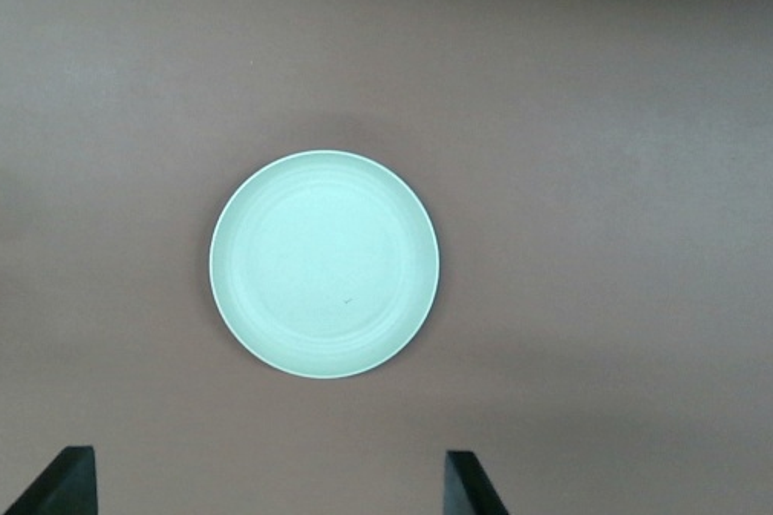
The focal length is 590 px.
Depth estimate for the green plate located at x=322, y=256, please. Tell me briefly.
Roughly 597 millimetres from the viewpoint.

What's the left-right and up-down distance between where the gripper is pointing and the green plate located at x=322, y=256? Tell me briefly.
You'd go 22 millimetres right and 0 millimetres up.

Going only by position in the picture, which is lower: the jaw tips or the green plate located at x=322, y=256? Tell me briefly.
In the picture, the jaw tips appear lower than the green plate located at x=322, y=256.

